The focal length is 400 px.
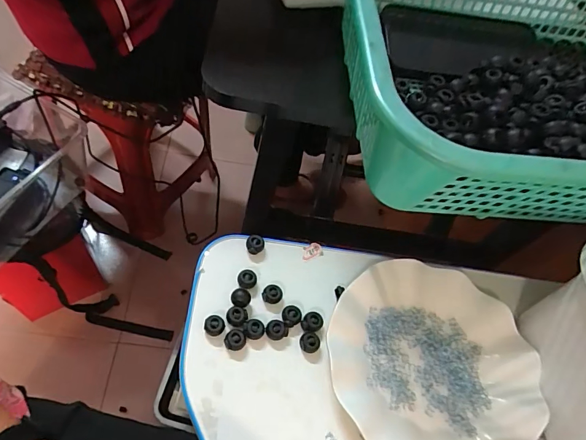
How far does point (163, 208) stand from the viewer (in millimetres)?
1007

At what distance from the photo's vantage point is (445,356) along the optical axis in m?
0.36

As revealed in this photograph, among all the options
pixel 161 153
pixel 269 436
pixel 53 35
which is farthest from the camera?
pixel 161 153

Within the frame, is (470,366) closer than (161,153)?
Yes

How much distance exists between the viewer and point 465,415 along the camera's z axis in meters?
0.34

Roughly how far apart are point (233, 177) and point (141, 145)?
1.757ft

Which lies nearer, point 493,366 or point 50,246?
point 493,366

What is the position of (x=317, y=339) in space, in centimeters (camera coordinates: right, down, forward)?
(2.0, 10.6, 34.9)

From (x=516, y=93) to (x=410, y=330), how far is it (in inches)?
9.16

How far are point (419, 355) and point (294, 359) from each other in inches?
4.44

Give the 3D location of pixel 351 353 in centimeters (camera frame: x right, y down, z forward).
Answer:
(5.0, 11.7, 34.9)

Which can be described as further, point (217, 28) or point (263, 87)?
point (217, 28)

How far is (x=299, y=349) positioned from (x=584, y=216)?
249 mm

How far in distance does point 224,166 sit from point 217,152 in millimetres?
54

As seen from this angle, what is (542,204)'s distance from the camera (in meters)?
0.31

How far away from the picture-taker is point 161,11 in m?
0.72

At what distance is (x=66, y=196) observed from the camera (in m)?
0.72

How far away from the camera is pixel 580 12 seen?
47.1cm

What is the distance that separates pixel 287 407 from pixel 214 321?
9.3cm

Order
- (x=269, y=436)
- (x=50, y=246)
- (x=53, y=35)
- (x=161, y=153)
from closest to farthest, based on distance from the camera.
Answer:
(x=269, y=436)
(x=53, y=35)
(x=50, y=246)
(x=161, y=153)

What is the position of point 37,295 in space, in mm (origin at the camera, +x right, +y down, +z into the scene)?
(-572, 168, 833)

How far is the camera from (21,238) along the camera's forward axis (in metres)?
0.65

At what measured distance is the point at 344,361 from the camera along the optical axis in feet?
1.12
